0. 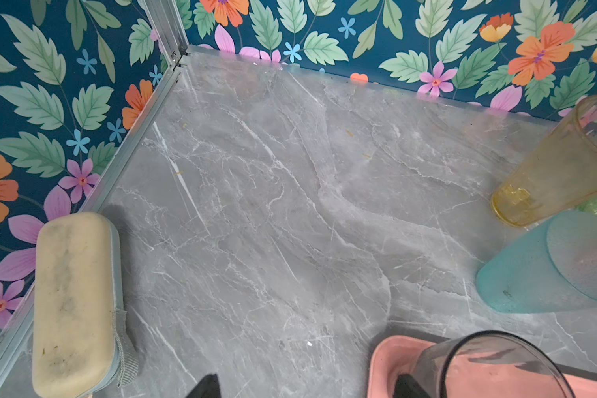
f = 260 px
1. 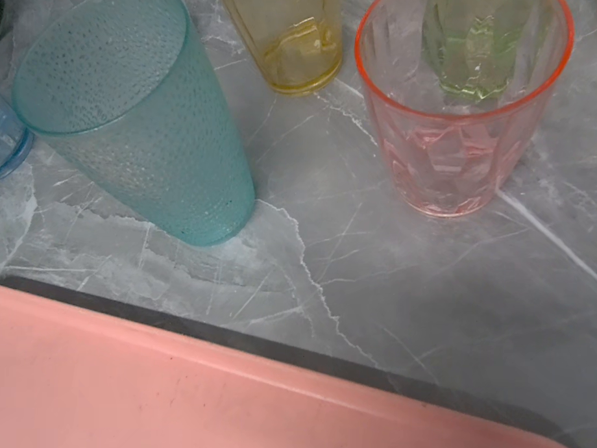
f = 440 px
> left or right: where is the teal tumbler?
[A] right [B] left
[B] left
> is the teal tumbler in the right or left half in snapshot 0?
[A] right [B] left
[A] right
